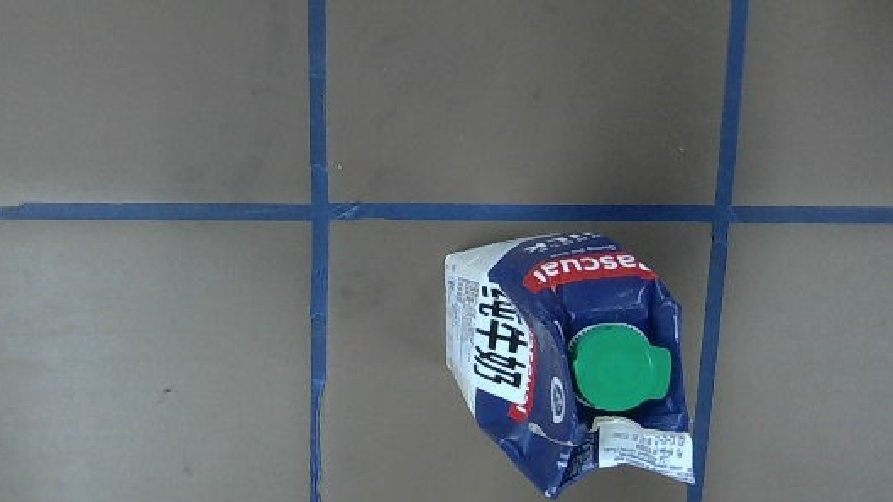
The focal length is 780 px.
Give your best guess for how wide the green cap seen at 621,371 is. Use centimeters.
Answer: 3.5 cm
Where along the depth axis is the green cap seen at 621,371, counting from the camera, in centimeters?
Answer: 28.5 cm
